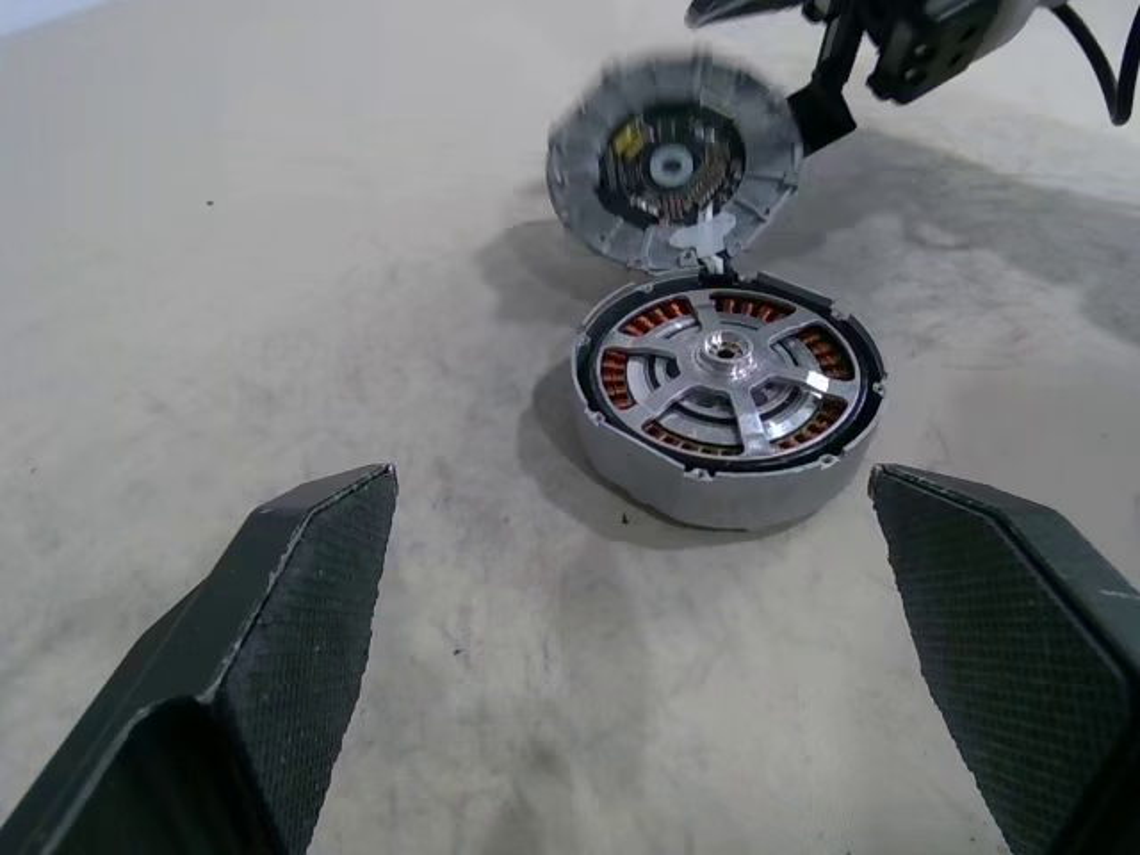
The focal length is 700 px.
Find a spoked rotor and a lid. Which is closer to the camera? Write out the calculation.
Spoked rotor: pixel (731, 367), depth ~ 20.2 cm
Lid: pixel (674, 161), depth ~ 24.3 cm
Depths: 20.2 < 24.3
Closer: spoked rotor
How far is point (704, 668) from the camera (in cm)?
16.8
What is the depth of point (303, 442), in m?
0.228
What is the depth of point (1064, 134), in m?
0.348
